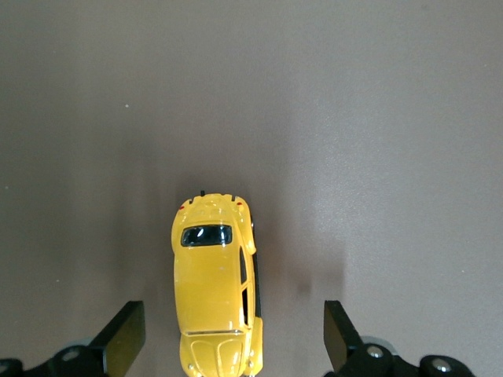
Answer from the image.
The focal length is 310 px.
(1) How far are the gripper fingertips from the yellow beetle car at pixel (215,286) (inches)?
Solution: 0.9 inches
